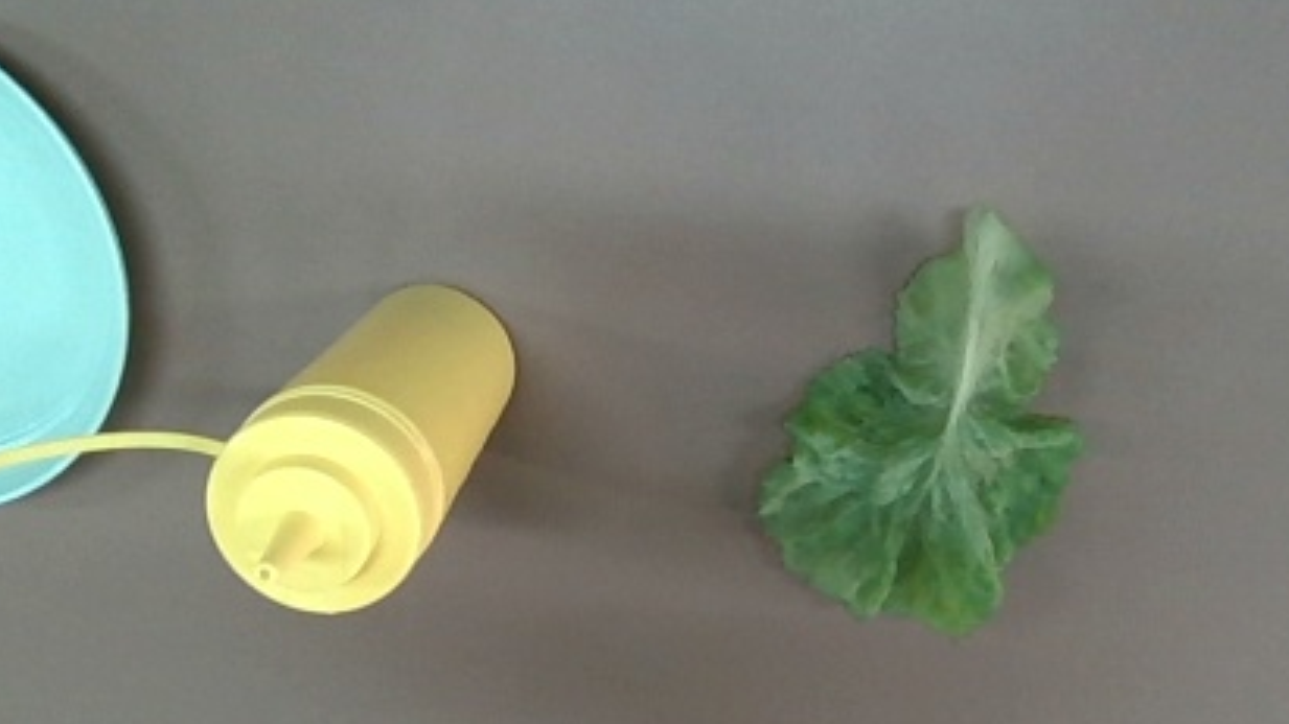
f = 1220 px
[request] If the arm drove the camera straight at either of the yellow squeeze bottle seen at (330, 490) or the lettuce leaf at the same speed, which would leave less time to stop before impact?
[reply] The yellow squeeze bottle
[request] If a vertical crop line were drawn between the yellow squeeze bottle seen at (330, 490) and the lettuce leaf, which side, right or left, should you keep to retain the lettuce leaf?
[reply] Right
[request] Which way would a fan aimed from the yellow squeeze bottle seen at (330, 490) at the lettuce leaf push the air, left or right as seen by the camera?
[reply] Right
